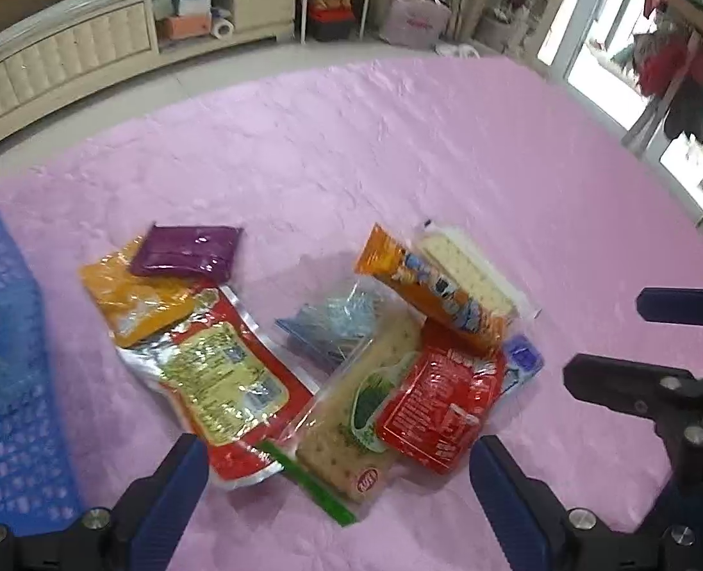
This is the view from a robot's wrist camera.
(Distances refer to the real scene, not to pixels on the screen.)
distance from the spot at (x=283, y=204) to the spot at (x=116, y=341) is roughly 15.1 cm
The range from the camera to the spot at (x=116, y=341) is 20.2 cm.
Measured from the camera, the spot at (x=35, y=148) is 91.7 cm away.
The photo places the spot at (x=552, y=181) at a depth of 35.6 cm.
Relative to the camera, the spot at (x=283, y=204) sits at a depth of 28.4 cm.
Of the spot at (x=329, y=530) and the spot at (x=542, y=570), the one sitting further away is the spot at (x=329, y=530).
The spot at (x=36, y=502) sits 14.1 cm from the camera.
